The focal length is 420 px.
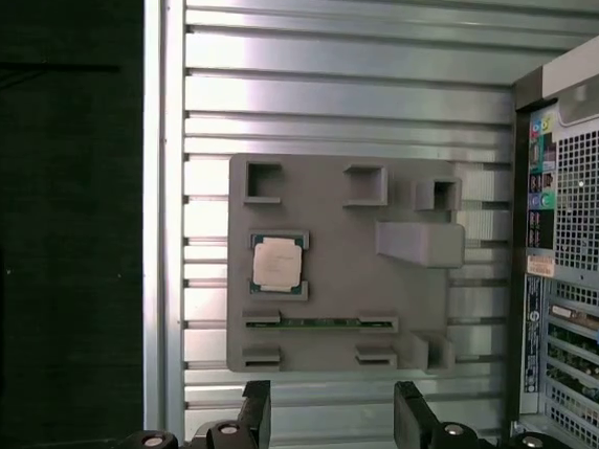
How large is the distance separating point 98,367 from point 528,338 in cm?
117.3

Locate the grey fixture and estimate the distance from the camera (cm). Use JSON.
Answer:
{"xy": [340, 292], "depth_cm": 40.2}

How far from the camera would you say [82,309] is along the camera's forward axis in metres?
1.19

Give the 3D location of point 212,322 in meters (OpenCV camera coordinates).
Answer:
(-0.084, 0.095, 0.400)

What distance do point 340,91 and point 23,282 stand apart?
45.84 inches

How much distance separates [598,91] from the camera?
320 millimetres

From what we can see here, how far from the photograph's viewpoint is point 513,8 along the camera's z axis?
417mm

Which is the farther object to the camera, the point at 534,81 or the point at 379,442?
the point at 379,442

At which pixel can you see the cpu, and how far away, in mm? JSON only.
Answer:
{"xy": [278, 262], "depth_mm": 381}

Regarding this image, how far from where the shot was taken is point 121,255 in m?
1.20

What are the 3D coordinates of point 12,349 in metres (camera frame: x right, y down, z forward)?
(-0.816, 0.354, 1.174)

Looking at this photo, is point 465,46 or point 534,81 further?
point 465,46

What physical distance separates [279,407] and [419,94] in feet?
1.11

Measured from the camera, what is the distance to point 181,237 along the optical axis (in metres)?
0.40

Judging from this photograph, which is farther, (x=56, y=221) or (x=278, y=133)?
(x=56, y=221)

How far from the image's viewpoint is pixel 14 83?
46.11 inches

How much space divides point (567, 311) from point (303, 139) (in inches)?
11.47

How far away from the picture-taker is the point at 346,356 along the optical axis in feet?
1.32

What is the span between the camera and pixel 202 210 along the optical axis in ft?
1.30
